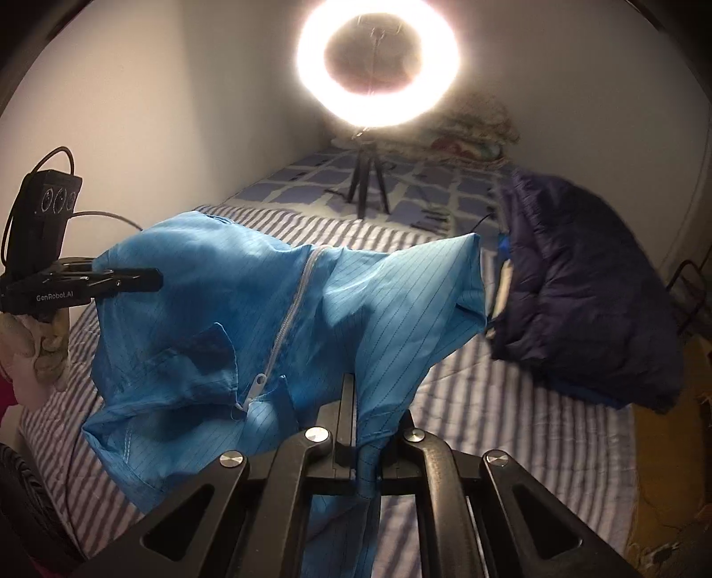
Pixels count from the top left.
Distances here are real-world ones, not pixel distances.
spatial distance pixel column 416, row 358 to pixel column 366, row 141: 506 millimetres
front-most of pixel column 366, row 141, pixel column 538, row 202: pixel column 538, row 202
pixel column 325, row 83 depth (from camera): 375 millimetres
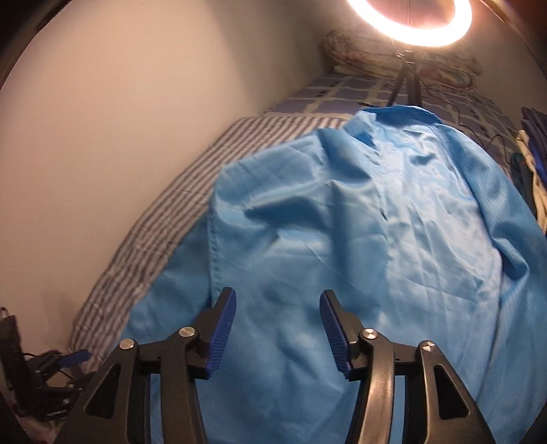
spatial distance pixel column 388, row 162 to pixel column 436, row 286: 209 millimetres
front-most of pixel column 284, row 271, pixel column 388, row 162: pixel column 284, row 271
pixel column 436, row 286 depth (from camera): 163 millimetres
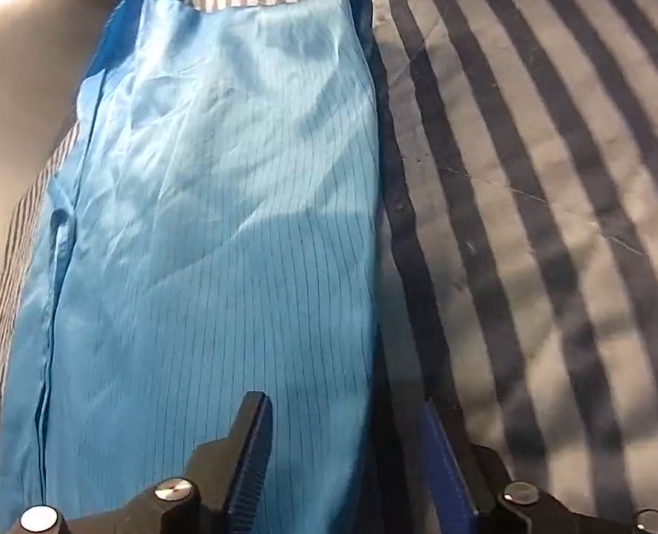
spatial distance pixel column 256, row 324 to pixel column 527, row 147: 115 millimetres
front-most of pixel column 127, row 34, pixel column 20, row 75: pixel column 127, row 34
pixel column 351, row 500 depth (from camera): 125 millimetres
